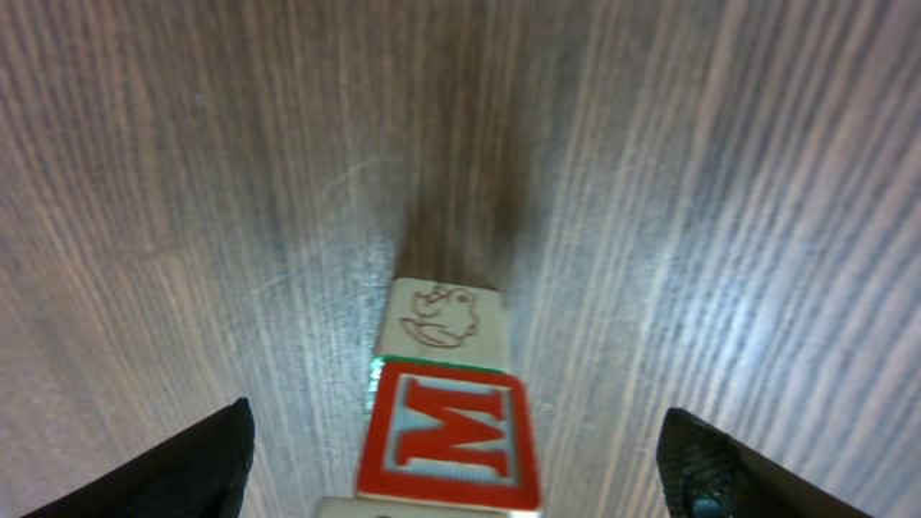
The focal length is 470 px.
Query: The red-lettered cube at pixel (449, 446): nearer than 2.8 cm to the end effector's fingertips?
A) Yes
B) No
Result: A
